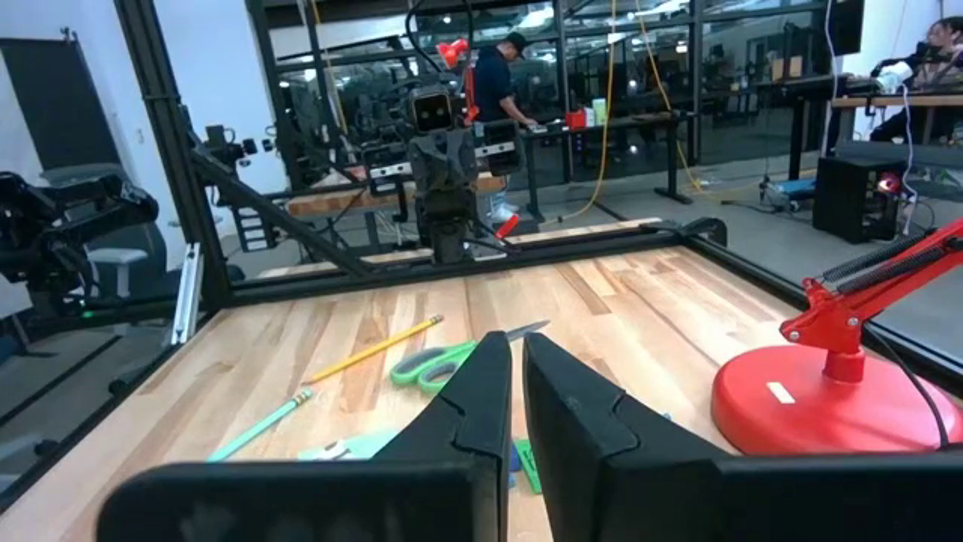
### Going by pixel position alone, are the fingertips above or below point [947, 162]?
Below

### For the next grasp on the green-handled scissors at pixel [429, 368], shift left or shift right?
Left

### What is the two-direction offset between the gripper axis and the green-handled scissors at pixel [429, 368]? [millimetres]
Left by 59 mm, down by 206 mm

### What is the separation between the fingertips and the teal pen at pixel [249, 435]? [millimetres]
396 mm

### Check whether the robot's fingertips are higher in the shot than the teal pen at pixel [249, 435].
Yes

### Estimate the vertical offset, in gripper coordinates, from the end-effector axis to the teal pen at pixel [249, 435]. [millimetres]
Down by 228 mm

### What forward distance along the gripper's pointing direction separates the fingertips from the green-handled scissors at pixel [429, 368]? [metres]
0.320 m

